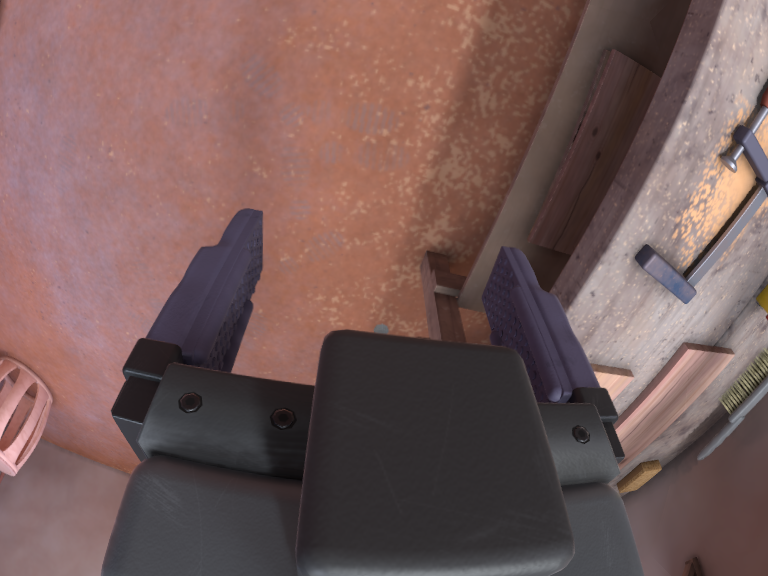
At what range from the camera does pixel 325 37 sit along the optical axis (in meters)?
0.858

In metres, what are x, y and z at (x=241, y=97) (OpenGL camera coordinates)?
(-0.392, 0.524, -0.947)

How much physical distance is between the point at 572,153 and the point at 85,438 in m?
3.364

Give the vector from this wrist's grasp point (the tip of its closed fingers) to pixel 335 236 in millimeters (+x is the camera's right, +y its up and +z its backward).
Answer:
(-151, 150, -1070)

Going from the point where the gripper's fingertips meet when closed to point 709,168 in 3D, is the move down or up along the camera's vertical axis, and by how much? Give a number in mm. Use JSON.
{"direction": "up", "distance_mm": 112}

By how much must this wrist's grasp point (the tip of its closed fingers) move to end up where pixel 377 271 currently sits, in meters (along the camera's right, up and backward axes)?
(-0.020, 0.042, -1.154)

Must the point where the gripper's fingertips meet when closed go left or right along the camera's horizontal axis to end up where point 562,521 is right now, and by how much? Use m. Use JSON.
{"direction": "right", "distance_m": 0.022}

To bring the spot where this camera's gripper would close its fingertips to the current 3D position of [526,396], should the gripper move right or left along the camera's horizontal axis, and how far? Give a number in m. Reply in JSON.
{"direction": "right", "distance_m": 0.022}

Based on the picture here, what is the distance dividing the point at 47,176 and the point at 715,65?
1.750 m

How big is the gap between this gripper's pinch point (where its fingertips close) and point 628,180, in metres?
0.331

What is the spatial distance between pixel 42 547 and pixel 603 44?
4127 mm

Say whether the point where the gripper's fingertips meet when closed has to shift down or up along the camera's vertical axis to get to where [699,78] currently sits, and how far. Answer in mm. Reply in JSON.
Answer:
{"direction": "up", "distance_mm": 182}

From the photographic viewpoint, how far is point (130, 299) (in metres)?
1.384

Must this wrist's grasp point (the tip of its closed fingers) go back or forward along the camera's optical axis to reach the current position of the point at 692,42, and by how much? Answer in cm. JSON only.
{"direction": "forward", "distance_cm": 8.6}

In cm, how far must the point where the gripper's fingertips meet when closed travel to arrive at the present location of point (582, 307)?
34.5

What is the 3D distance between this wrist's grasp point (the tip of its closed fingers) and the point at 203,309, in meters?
0.079

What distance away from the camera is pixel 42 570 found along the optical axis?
158.0cm

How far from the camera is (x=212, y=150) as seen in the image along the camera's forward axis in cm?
103.7

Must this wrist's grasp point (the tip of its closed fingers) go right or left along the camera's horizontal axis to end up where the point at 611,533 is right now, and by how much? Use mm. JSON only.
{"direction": "right", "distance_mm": 43}

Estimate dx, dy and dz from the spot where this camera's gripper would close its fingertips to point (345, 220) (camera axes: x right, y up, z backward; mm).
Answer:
(-117, 194, -1036)
